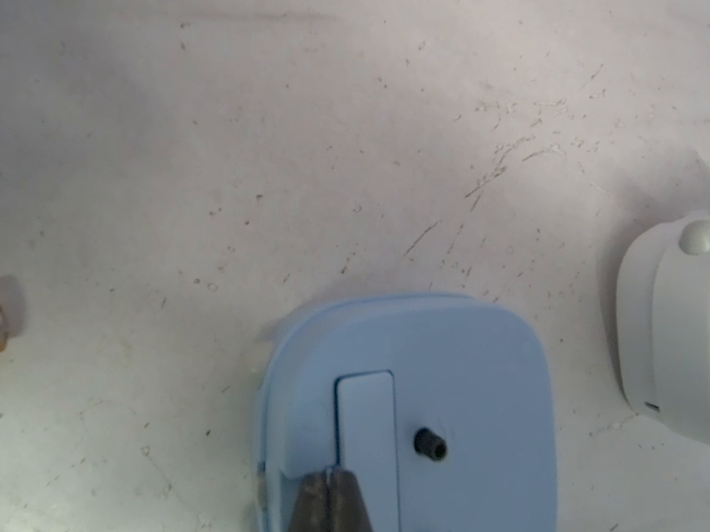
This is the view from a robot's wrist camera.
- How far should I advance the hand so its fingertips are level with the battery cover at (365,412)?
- 1.4 centimetres more.
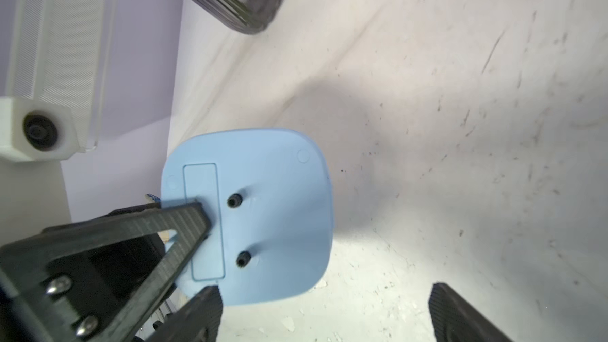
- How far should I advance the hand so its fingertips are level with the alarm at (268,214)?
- 3.3 centimetres more.
